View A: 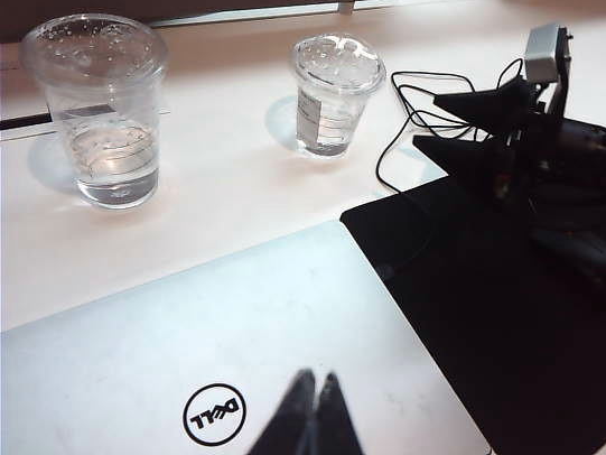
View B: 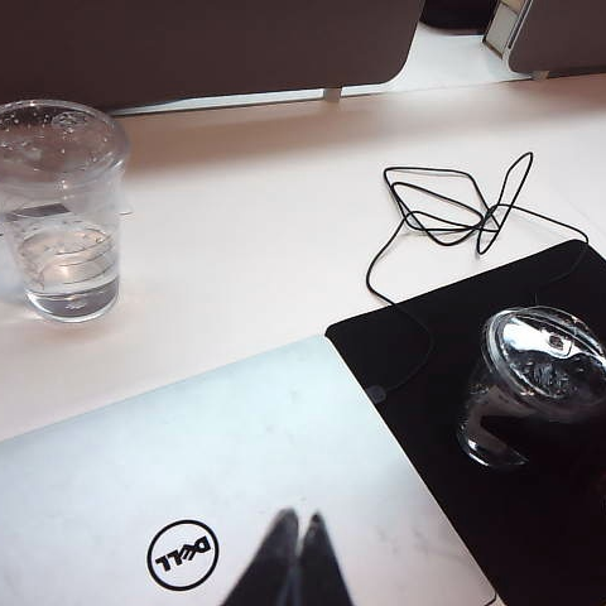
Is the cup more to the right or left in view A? Left.
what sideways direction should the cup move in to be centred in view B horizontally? Right.
